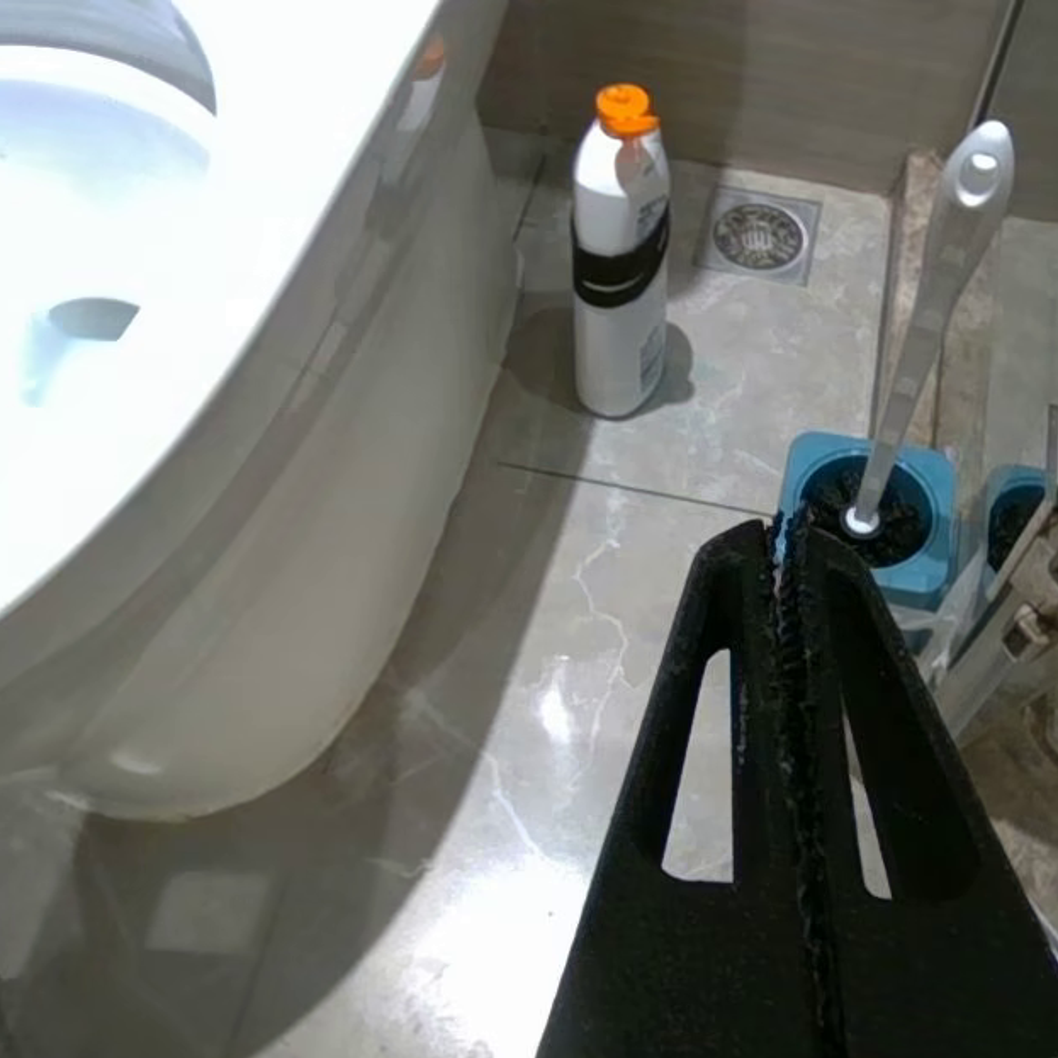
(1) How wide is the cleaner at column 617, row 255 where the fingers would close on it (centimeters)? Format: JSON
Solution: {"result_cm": 6.4}
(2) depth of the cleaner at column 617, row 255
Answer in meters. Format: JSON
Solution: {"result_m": 0.699}
